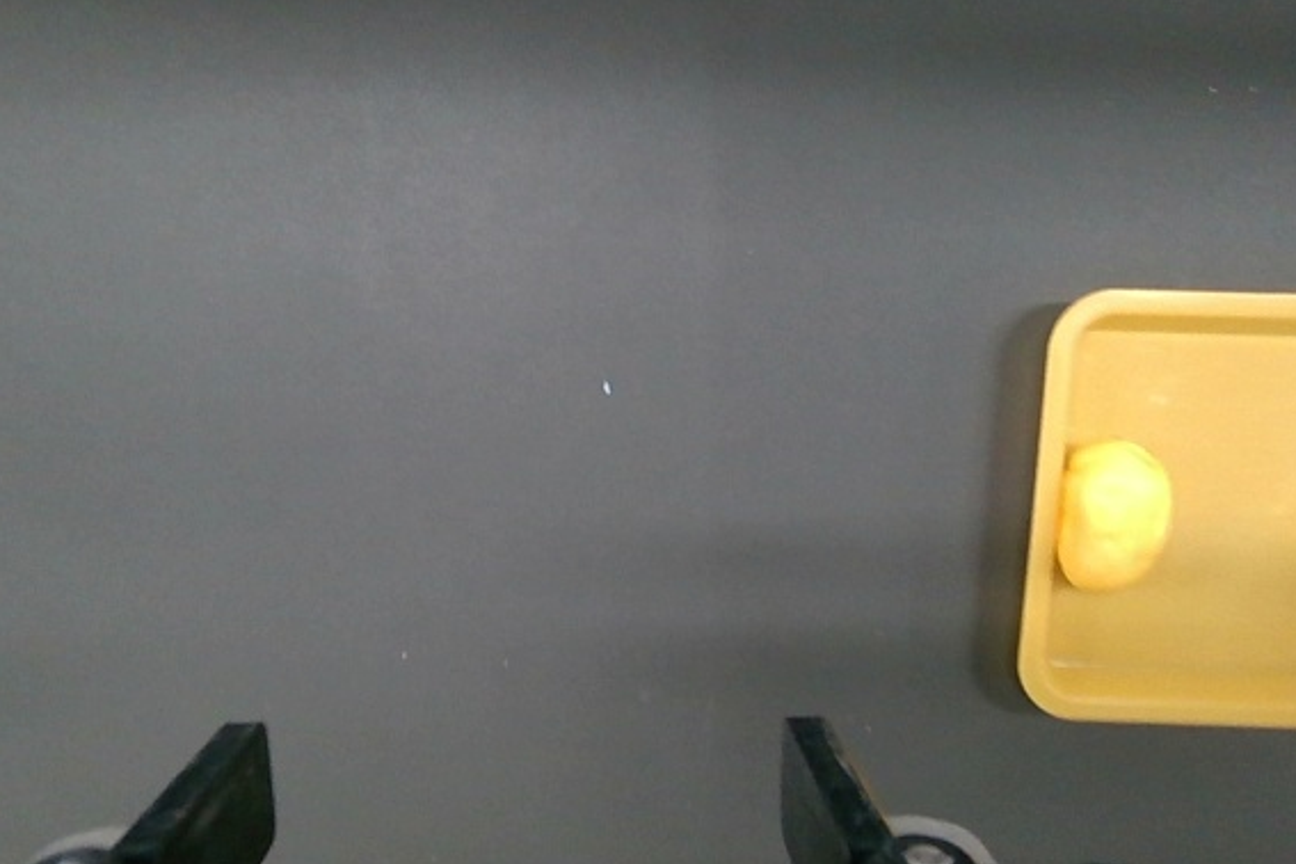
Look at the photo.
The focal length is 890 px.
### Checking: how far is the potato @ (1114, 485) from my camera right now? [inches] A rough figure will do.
20 inches

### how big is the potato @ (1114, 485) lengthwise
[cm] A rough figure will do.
9 centimeters

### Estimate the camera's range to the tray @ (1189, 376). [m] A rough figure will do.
0.54 meters

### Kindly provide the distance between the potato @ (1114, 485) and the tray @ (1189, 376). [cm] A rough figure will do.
10 centimeters

